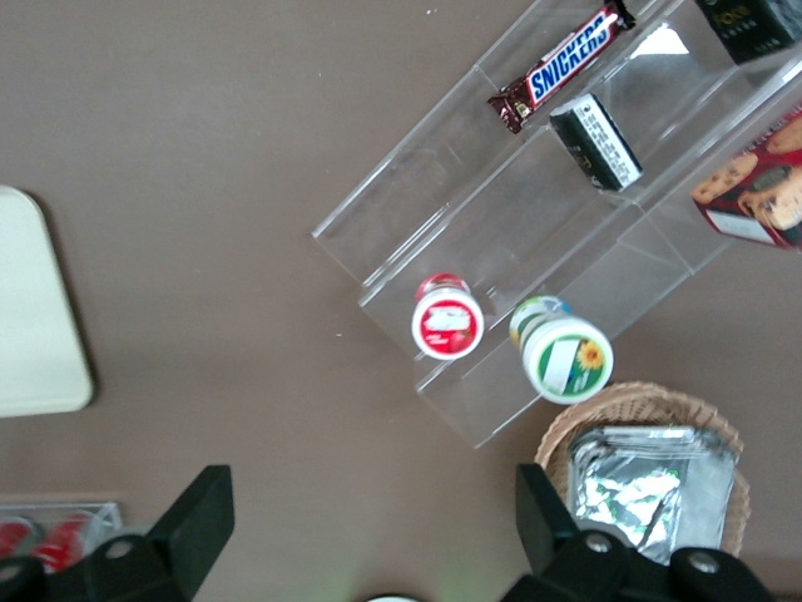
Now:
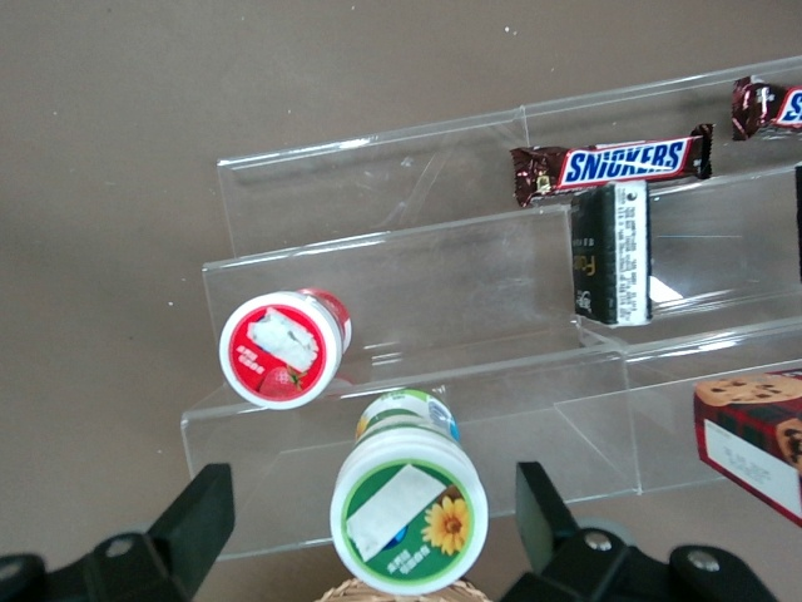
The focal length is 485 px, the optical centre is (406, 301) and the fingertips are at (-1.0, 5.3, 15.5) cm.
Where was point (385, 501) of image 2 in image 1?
[554, 362]
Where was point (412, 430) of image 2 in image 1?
[546, 324]
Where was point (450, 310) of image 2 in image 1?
[516, 235]
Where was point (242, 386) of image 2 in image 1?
[441, 355]
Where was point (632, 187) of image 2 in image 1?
[584, 102]
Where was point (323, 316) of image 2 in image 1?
[457, 293]
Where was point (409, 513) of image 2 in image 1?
[569, 361]
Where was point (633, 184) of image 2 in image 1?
[584, 100]
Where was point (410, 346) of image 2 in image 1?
[505, 272]
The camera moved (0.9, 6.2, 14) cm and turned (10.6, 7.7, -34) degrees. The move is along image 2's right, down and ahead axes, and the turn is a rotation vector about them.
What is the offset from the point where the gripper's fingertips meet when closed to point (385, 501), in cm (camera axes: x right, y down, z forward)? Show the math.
In image 1: (554, 362)
Lens distortion: small, but the point shifts too little to triangulate reliably
Estimated depth: about 16.2 cm
Right of the camera = (x - centre x) * depth / focal length = (385 - 406) * 16.2 / 485 = -0.7 cm
Down from the camera = (y - centre y) * depth / focal length = (501 - 301) * 16.2 / 485 = 6.7 cm
From the fingertips = (right, down, depth) - fingertips = (-0.7, 6.7, 16.2) - (-1.0, 5.3, 15.5) = (0.3, 1.4, 0.7) cm
Would the fingertips close on that exact spot? maybe
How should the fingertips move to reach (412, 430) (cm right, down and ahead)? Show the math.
In image 1: (546, 324)
Lens distortion: small, but the point shifts too little to triangulate reliably
Estimated depth: about 17.7 cm
Right of the camera = (x - centre x) * depth / focal length = (412 - 406) * 17.7 / 485 = 0.2 cm
Down from the camera = (y - centre y) * depth / focal length = (430 - 301) * 17.7 / 485 = 4.7 cm
From the fingertips = (right, down, depth) - fingertips = (0.2, 4.7, 17.7) - (-1.0, 5.3, 15.5) = (1.2, -0.6, 2.2) cm
Would the fingertips close on that exact spot? no
